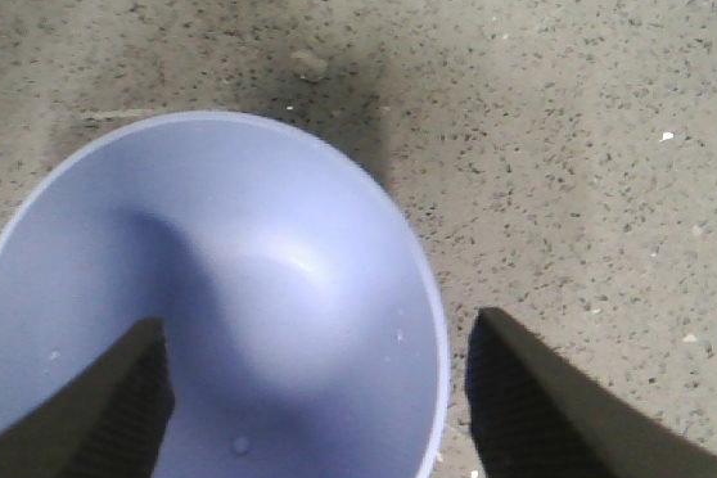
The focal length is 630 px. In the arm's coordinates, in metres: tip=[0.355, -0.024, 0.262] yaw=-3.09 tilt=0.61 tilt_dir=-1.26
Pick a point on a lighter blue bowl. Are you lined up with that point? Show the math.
Lighter blue bowl: at (225, 224)
Spot straight below the gripper: (379, 346)
Gap right in the image ≈ -0.061 m
Gap up in the image ≈ 0.048 m
Image right, in the arm's axes = (cos(yaw), sin(yaw)) = (cos(-3.09), sin(-3.09)) = (-0.999, -0.052)
Image up, in the arm's axes = (-sin(yaw), cos(yaw)) = (0.052, -0.999)
Move = gap right × image right + gap up × image up = -0.061 × (-0.999, -0.052) + 0.048 × (0.052, -0.999) = (0.063, -0.045) m
New position = tip + move = (0.355, -0.024) + (0.063, -0.045) = (0.418, -0.069) m
Length of the move = √(0.063² + (-0.045)²) = 0.077 m
Lined up (within 0.02 m)? 0.077 ≥ 0.02, so no
